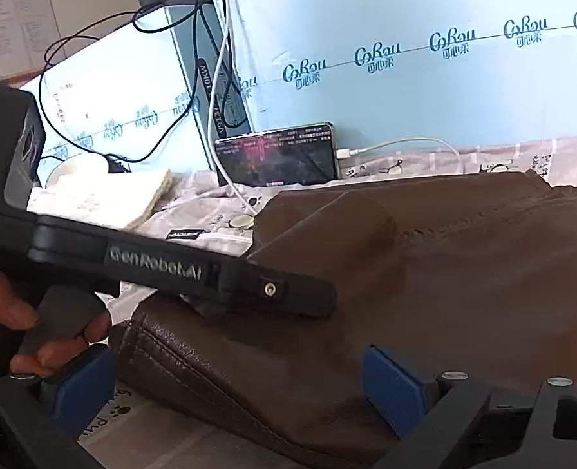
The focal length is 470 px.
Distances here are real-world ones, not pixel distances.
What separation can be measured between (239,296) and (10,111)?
12.0 cm

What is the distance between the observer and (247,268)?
0.17 meters

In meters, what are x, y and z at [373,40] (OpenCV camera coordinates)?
(0.097, -0.212, 0.498)

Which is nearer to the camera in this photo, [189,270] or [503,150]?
[189,270]

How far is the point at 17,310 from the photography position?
175mm

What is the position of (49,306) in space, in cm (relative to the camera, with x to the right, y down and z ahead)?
(-10.2, 3.1, 18.8)

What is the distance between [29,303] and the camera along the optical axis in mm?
183

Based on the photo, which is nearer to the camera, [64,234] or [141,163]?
[64,234]

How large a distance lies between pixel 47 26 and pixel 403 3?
2520mm

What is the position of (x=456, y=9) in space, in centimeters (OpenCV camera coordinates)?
(18.8, -24.0, 46.0)

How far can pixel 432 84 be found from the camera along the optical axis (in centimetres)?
49.7

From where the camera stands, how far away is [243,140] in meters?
0.58

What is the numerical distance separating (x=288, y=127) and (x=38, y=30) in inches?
94.81

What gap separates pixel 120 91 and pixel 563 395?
70.6 centimetres

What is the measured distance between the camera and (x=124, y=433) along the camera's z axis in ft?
0.65

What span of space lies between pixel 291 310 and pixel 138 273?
0.187ft

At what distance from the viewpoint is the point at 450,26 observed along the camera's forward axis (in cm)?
46.8

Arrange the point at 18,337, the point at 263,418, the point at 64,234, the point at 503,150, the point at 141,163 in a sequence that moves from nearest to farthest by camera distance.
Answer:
the point at 263,418 < the point at 64,234 < the point at 18,337 < the point at 503,150 < the point at 141,163

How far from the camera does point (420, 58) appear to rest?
0.49 meters

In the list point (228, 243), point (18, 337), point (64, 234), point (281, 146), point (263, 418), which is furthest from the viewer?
point (281, 146)

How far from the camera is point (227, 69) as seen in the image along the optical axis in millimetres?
572

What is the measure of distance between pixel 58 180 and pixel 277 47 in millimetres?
389

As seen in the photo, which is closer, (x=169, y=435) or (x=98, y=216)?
(x=169, y=435)
